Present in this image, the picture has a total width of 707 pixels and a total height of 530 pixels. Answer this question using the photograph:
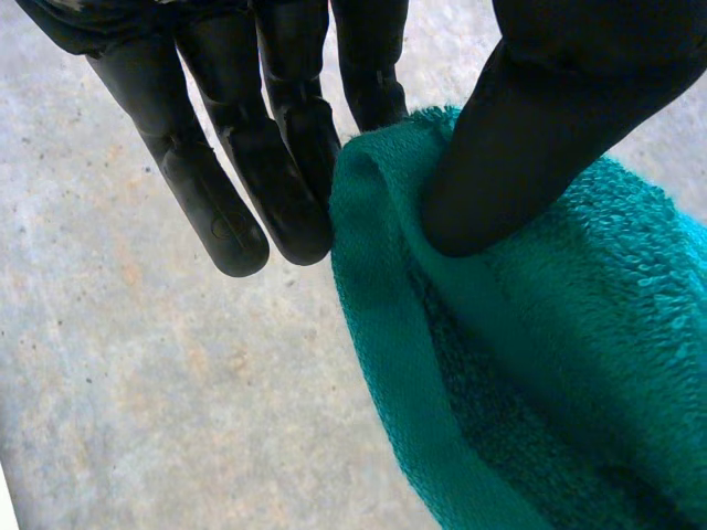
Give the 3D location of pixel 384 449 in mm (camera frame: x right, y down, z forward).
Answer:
(45, 266, 634)

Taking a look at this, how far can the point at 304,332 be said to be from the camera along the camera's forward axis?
655 mm

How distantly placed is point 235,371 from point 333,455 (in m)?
0.185

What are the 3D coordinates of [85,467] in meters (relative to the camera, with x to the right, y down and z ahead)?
(-0.360, 0.267, 0.575)

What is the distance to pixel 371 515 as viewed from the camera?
24.07 inches

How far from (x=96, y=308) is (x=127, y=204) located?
0.163 meters

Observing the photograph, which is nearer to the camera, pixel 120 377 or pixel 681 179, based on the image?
pixel 120 377

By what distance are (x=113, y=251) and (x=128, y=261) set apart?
0.028m

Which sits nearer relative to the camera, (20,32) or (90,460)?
(90,460)

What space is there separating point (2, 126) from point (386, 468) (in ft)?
2.559

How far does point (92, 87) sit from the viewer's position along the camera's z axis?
2.282 feet

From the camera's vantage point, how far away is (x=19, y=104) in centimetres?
67.4

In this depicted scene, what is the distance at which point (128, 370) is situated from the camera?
1.996 feet

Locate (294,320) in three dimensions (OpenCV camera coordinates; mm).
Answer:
(-91, 79, 657)

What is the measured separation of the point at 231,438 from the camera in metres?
0.608

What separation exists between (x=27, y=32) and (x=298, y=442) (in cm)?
78.4

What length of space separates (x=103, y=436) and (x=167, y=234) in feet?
0.972

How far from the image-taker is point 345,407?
2.096 feet

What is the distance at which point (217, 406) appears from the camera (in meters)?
0.614

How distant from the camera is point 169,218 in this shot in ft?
2.185

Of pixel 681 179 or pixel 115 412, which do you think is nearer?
pixel 115 412
